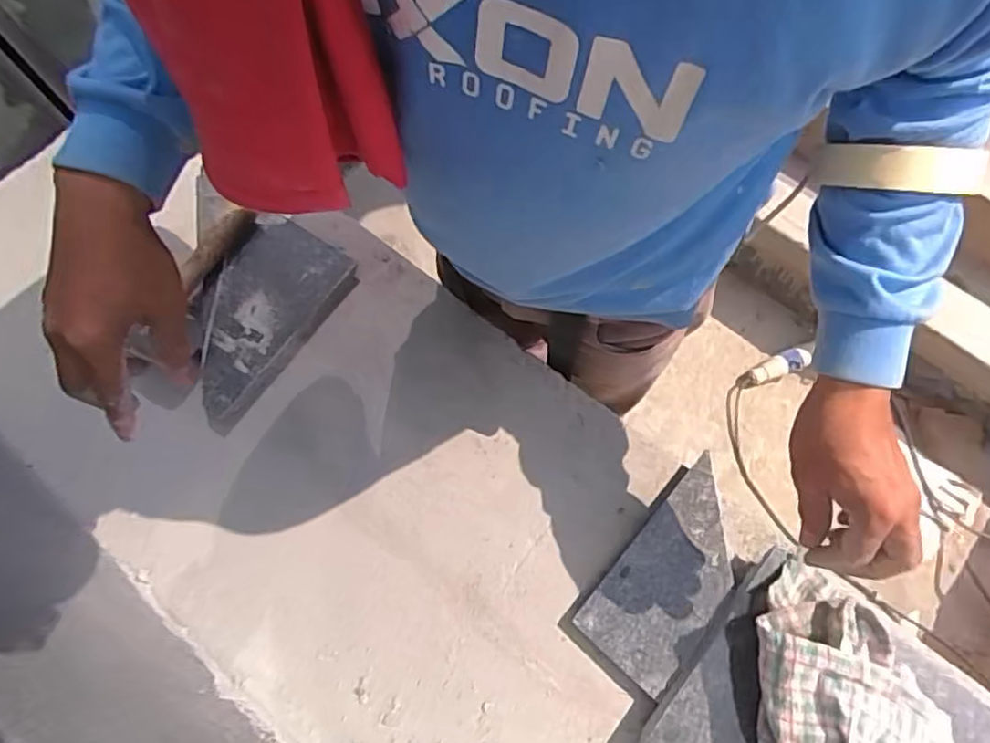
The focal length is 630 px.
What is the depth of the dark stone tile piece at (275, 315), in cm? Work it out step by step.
Edge pixels: (350, 256), (207, 423)
Actual span ≈ 24.0 cm
Apparent span = √((350 - 207)² + (423 - 256)²) = 220 px
Distance from the camera = focal length · actual span / apparent span = 630 · 24.0 / 220 = 68.7 cm
